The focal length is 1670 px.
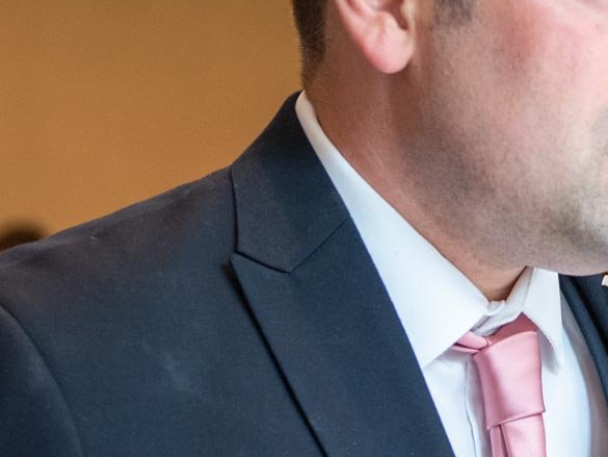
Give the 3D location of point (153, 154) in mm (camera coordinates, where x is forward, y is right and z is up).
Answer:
(9496, -838, 413)

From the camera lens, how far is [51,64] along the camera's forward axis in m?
9.46

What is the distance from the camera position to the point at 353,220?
153cm

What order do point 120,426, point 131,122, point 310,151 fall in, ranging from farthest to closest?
point 131,122 > point 310,151 > point 120,426

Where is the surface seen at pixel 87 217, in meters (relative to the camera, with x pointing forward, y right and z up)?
(9.35, -1.18, 0.06)

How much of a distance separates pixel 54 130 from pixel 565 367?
7980 millimetres

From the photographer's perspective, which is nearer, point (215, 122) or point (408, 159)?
point (408, 159)

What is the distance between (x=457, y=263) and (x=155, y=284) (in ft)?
0.96

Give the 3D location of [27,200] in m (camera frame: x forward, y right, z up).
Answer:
(9.36, -1.50, 0.15)

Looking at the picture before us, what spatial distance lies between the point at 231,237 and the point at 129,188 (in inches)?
316

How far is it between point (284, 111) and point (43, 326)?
0.39 meters

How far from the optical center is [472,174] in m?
1.48

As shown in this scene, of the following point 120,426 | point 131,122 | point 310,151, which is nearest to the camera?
point 120,426

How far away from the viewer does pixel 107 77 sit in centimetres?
950

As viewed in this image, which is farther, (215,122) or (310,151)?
(215,122)

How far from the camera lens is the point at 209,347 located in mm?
1395

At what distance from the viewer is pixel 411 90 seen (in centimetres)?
151

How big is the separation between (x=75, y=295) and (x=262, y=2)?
843 cm

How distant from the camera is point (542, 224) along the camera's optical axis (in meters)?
1.46

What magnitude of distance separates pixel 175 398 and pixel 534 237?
1.16ft

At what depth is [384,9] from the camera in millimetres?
1523

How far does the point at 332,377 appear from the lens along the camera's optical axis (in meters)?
1.41

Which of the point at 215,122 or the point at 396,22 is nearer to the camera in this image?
the point at 396,22
